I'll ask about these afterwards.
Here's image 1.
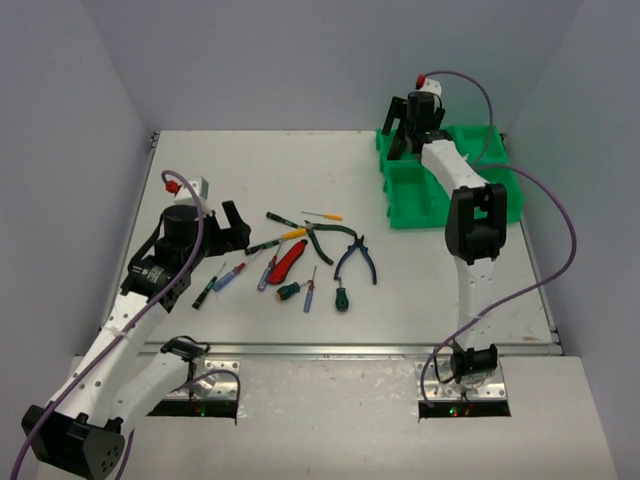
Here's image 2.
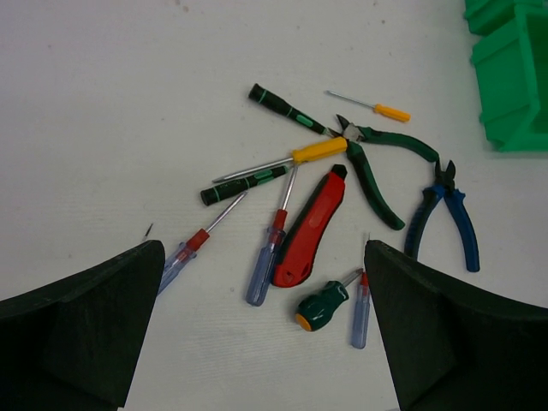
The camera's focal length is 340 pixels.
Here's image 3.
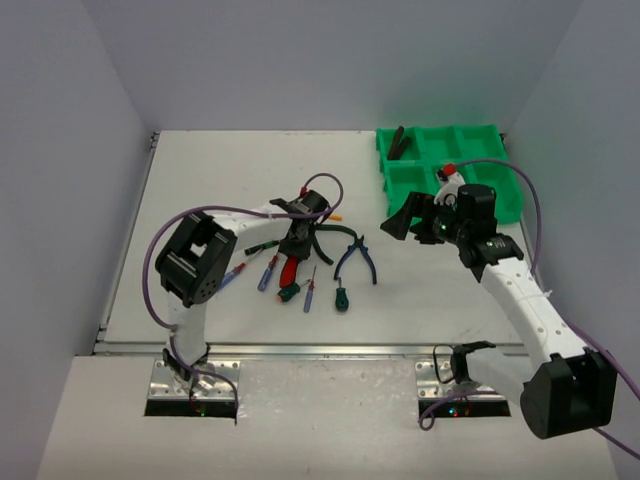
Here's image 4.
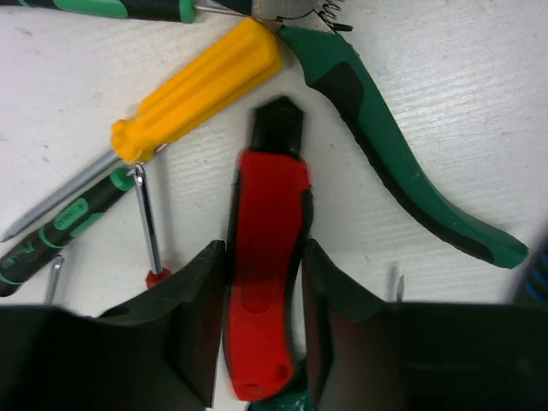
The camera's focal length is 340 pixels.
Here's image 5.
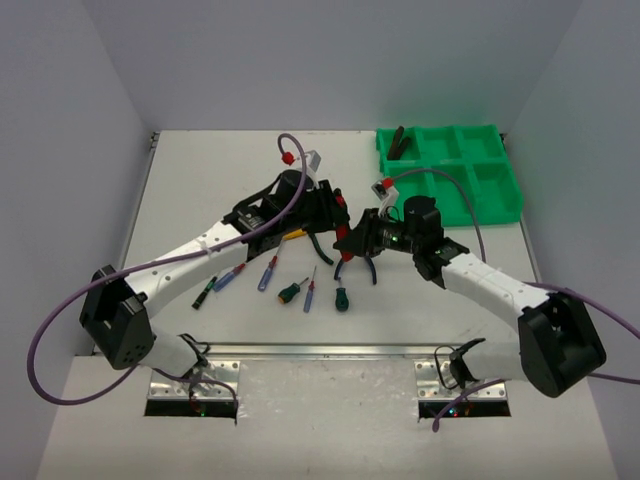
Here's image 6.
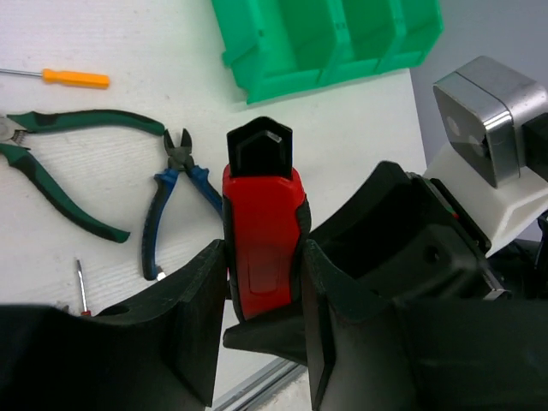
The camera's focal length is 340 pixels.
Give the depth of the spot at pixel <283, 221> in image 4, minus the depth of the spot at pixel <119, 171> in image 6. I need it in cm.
-18.7 cm.
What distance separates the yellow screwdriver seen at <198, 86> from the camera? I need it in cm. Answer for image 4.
10.2 cm.
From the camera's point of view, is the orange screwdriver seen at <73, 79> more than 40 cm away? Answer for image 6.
No.
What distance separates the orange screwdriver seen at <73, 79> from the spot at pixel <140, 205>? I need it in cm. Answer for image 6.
12.4 cm.
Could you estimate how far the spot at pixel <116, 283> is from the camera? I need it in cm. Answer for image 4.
17.2 cm.
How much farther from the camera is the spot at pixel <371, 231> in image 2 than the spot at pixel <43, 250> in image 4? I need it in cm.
25.2 cm.
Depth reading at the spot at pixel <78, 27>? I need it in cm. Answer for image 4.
11.0 cm.
